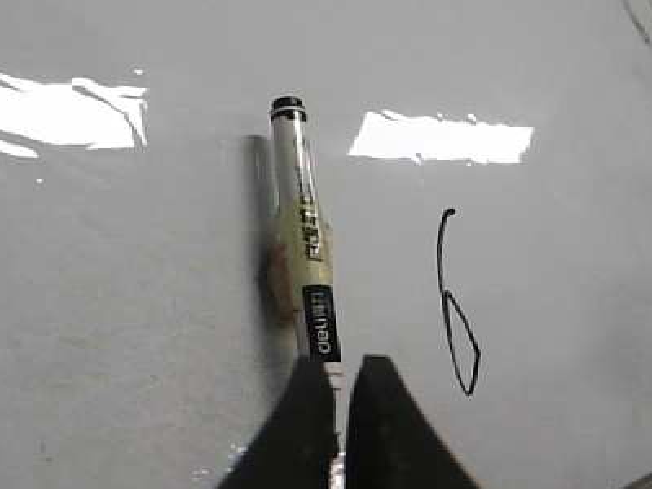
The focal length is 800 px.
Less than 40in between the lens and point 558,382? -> yes
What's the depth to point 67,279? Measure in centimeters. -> Point 67,279 sits about 25.1cm away.
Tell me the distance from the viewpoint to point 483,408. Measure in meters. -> Maybe 0.357m.
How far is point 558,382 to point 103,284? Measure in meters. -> ~0.239m
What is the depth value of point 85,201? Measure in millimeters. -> Looks like 266mm.
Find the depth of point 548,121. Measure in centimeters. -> The depth is 48.9cm.
